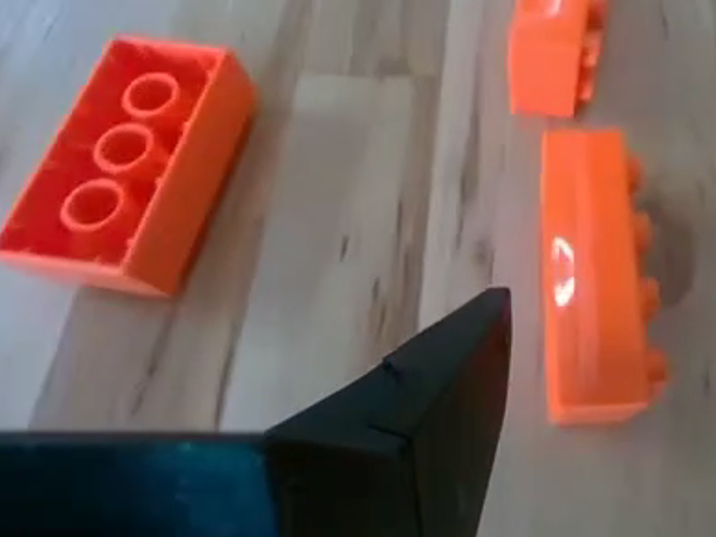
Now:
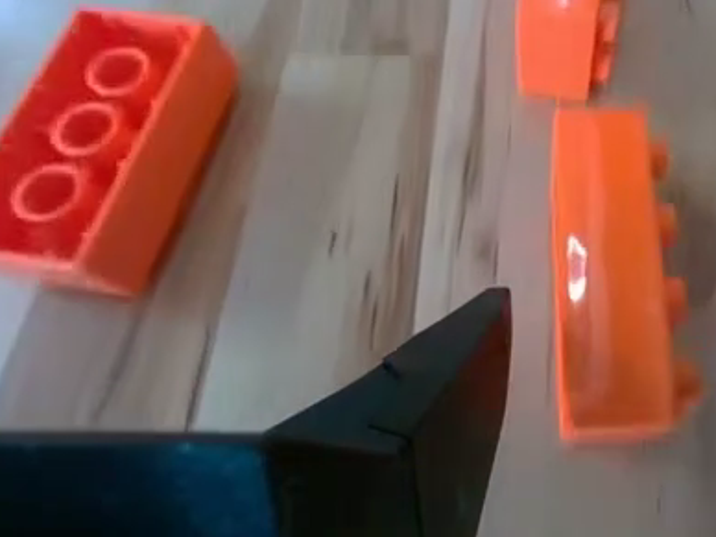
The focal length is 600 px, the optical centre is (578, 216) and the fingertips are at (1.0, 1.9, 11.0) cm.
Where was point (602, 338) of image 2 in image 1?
[588, 330]
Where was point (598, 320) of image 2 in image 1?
[586, 313]
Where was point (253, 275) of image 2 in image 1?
[273, 280]
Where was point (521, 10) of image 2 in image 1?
[513, 37]
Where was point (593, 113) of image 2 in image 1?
[578, 131]
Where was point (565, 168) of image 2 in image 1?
[553, 183]
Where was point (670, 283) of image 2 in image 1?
[645, 282]
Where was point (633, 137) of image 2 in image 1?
[613, 153]
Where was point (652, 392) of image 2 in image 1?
[630, 376]
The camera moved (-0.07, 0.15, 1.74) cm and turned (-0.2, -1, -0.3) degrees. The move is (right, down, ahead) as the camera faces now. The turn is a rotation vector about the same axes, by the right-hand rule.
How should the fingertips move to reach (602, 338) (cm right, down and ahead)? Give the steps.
Match in image 1: (588, 330)
Lens distortion: small
Corrected for the turn = (588, 330) rotated by (0.2, 1, 0.3) degrees = (598, 328)
Disparity in y = 328 - 338 = -10 px
Pixels from centre = 328 - 216 = 112 px
Depth = (focal length · move down - pixels from centre · move ahead) / disparity = (600 · 0.15 - 112 · 1.74) / (-10) = (90 - 194.88) / (-10) = -104.88 / (-10) = 10.5 cm
Right of the camera = (x - centre x) · depth / focal length = (602 - 578) · 10.5 / 600 = 0.4 cm
Down from the camera = (y - centre y) · depth / focal length = (338 - 216) · 10.5 / 600 = 2.1 cm
From the fingertips = (right, down, depth) - fingertips = (0.4, 2.1, 10.5) - (1.0, 1.9, 11.0) = (-0.6, 0.2, -0.5) cm
If I closed now, would that point be between the fingertips? yes
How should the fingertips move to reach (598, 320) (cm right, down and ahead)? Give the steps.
Match in image 1: (586, 313)
Lens distortion: small
Corrected for the turn = (586, 313) rotated by (0.2, 1, 0.3) degrees = (596, 311)
Disparity in y = 311 - 320 = -9 px, too small to triangulate
Estimated depth ≈ 11.0 cm
Right of the camera = (x - centre x) · depth / focal length = (598 - 578) · 11.0 / 600 = 0.4 cm
Down from the camera = (y - centre y) · depth / focal length = (320 - 216) · 11.0 / 600 = 1.9 cm
From the fingertips = (right, down, depth) - fingertips = (0.4, 1.9, 11.0) - (1.0, 1.9, 11.0) = (-0.6, 0.0, 0.0) cm
If I closed now, would that point be between the fingertips? yes
